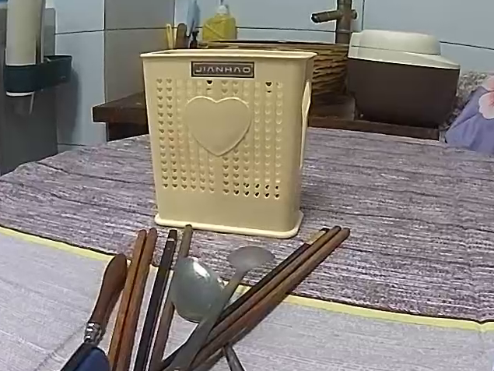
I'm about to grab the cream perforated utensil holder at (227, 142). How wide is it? 13.4 cm
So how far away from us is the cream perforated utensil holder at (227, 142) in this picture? 39.0 cm
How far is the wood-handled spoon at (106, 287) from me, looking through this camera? 30.6 cm
